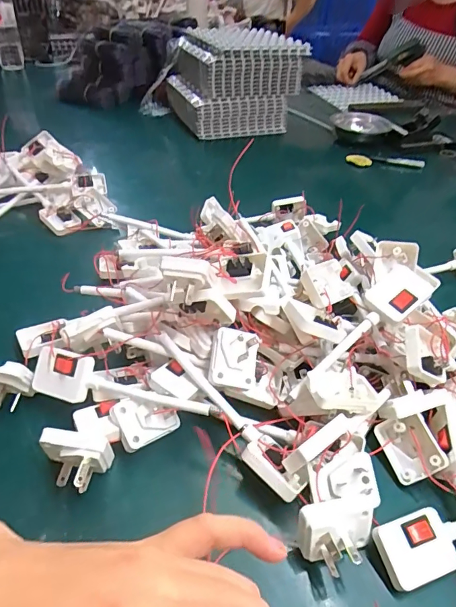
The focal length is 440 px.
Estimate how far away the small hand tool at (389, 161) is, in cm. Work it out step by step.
Edges: (345, 160), (424, 166)
Physical size across the line of sight: about 15.1 cm
Apparent size = sqrt((424 - 345)^2 + (166 - 160)^2) = 79 px
Distance from the camera = focal length * physical size / apparent size = 440 * 15.1 / 79 = 84.1 cm
